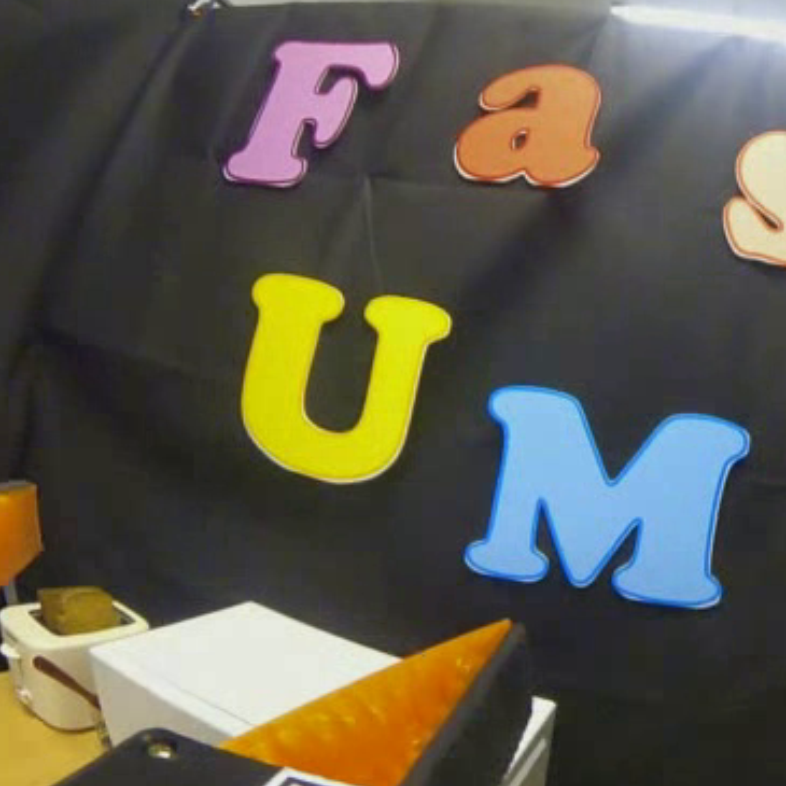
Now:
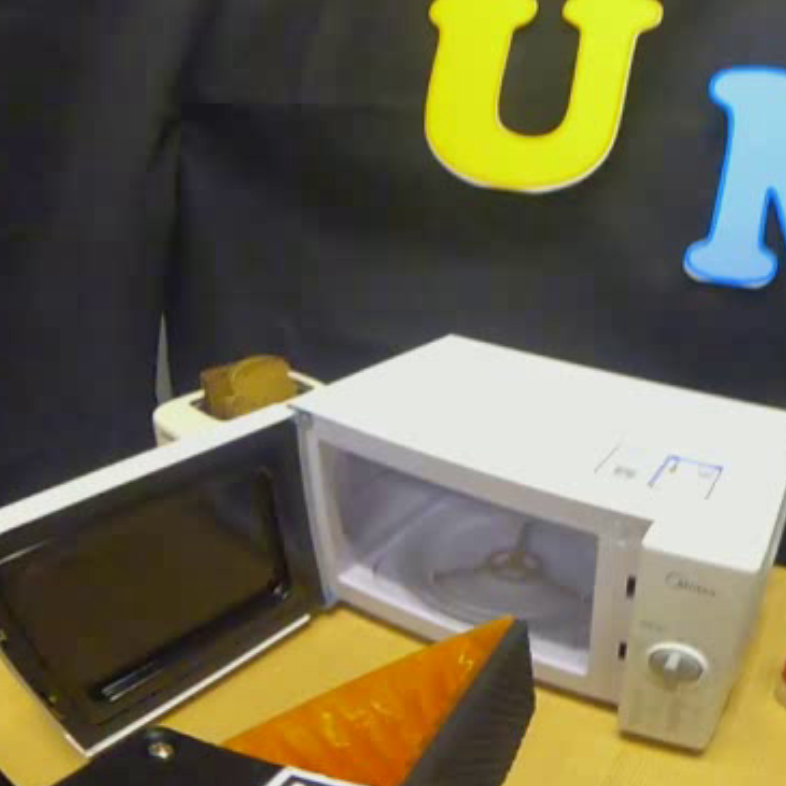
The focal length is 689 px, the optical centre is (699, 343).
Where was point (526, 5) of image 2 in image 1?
[334, 300]
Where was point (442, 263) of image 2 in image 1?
[257, 525]
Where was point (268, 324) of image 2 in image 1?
[99, 556]
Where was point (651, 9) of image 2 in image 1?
[441, 320]
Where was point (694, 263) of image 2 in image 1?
[474, 559]
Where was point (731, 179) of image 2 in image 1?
[506, 488]
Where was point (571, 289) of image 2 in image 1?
[361, 570]
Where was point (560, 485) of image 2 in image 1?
hidden
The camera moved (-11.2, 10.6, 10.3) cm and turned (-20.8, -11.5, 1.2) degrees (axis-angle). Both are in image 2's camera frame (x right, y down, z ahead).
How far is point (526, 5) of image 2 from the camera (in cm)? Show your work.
In image 1: (334, 300)
Lens distortion: too large to triangulate
Depth by eye ≈ 76.6 cm
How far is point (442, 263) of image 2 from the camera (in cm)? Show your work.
In image 1: (257, 525)
Lens distortion: too large to triangulate
Depth by eye ≈ 84.8 cm
